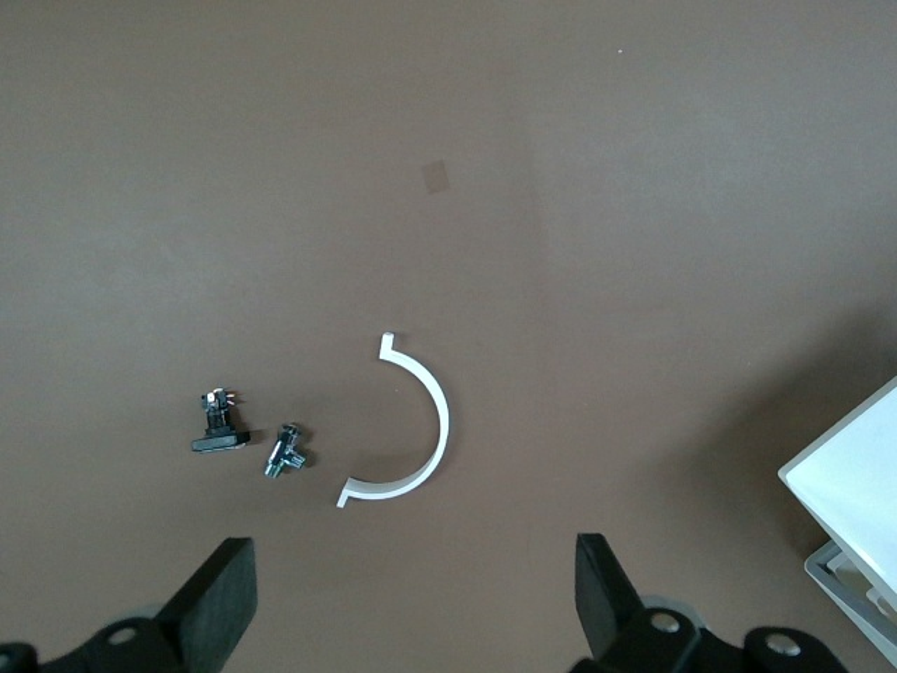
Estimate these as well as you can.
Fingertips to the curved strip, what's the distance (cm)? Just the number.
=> 44.1
